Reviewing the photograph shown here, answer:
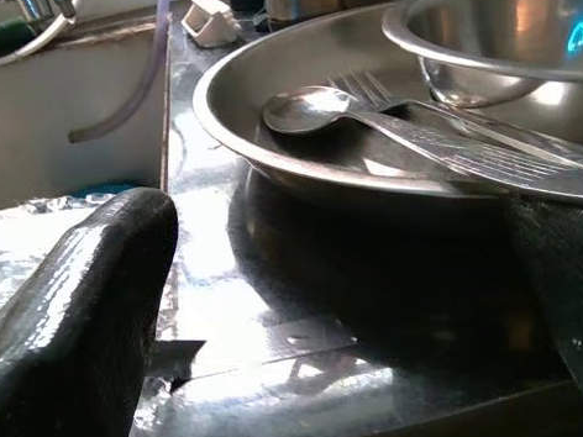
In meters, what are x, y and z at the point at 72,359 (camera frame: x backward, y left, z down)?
(-0.058, 0.027, 0.017)

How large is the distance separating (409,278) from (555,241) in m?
0.06

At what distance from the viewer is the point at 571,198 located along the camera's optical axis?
0.08 meters

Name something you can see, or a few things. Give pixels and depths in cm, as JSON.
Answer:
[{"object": "steel plate", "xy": [237, 105], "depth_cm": 20.0}]

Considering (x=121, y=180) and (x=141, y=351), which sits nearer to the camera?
(x=141, y=351)

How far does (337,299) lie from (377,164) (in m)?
0.05

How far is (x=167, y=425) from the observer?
0.10 meters

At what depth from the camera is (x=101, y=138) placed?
0.54 meters

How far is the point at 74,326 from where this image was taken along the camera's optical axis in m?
0.06

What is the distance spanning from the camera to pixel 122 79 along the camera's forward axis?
51.5 cm

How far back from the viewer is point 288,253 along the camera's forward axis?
0.491 ft

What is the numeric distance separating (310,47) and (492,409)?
189 millimetres

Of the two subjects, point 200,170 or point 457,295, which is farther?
point 200,170

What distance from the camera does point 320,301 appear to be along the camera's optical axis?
0.13 meters

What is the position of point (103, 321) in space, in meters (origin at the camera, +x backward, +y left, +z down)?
(-0.064, 0.025, 0.014)

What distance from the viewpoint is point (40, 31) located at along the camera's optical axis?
0.47m

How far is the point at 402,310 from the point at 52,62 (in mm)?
499

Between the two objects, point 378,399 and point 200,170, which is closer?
point 378,399
